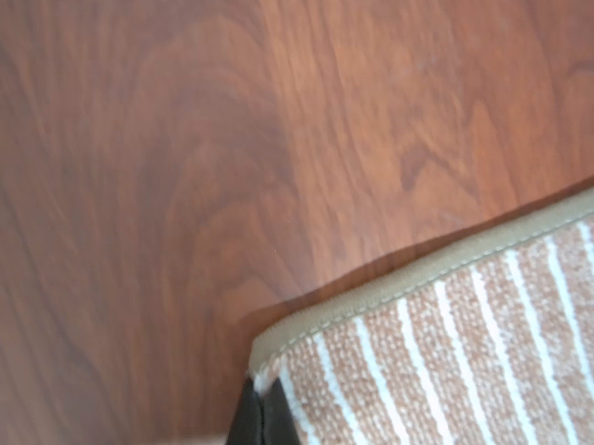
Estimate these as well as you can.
(1) What's the depth to point (122, 162)? In meters, please.
Solution: about 0.084 m
(2) Given 0.2 m, is point (593, 162) nearer the camera than that?
Solution: yes
(3) distance camera point (75, 301)
In meters, please.
Solution: about 0.086 m
(4) I want to know how far point (552, 227) is from the camera. In meters, please.
Solution: about 0.116 m
(5) Find the distance between point (427, 91) and the camera. In meters, please.
Solution: about 0.100 m
(6) need distance point (427, 91) to point (220, 79)
In meters, please.
Solution: about 0.064 m
(7) I'd like to know the distance between point (86, 349) and point (75, 301). In meters, please.
Solution: about 0.014 m
(8) How distant is point (122, 162) from point (593, 162)? In meters, please.
Solution: about 0.151 m
